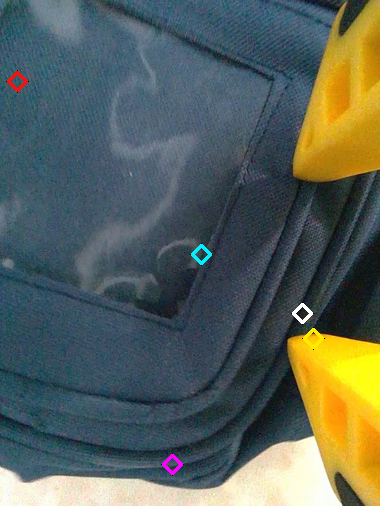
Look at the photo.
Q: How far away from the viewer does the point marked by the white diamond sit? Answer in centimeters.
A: About 10.4 cm from the camera.
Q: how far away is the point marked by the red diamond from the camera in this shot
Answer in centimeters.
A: It's roughly 9.3 cm from the lens.
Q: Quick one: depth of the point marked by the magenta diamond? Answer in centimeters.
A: Somewhere near 10.5 cm.
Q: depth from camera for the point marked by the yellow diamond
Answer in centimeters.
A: Its depth is about 9.1 cm.
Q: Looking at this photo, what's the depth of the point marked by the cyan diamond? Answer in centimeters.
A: Roughly 10.2 cm.
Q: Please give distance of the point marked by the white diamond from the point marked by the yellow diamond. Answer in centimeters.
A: I'd say 1.4 cm.
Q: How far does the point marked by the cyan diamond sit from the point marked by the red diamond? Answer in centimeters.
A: Around 7.7 cm.
